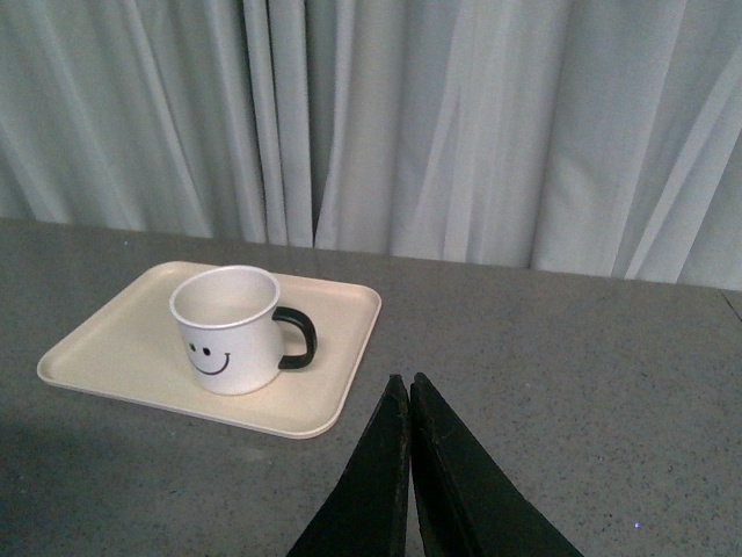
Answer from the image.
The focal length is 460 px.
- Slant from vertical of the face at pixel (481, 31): 4°
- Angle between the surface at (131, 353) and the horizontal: 1°
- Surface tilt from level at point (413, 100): 88°
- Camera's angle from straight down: 59°
